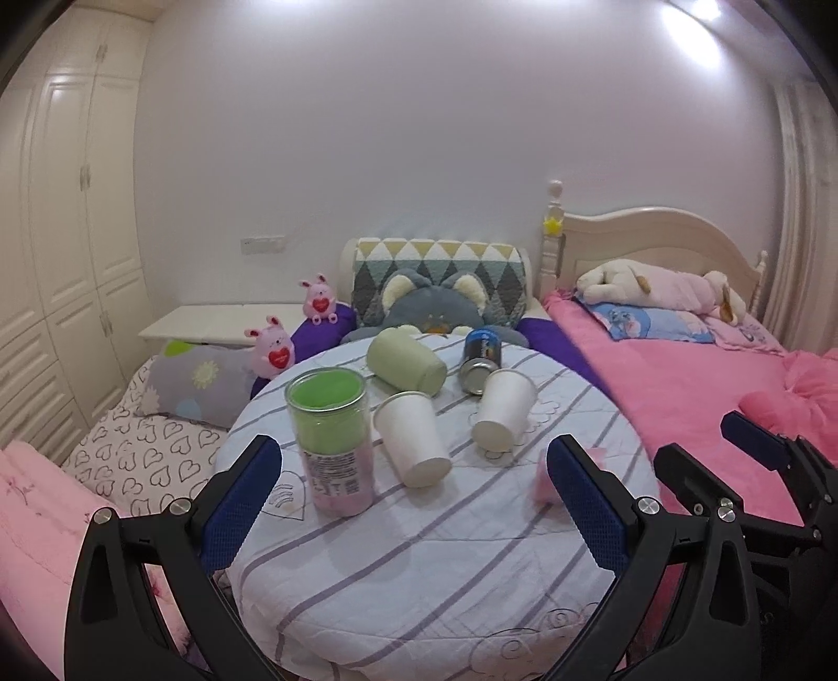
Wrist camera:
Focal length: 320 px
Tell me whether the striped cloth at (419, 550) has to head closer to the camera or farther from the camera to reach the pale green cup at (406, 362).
Farther.
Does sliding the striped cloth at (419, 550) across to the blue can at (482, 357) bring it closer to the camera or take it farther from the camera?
Farther.
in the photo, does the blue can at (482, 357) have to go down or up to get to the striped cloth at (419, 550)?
Down.
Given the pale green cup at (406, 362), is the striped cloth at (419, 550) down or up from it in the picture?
Down.
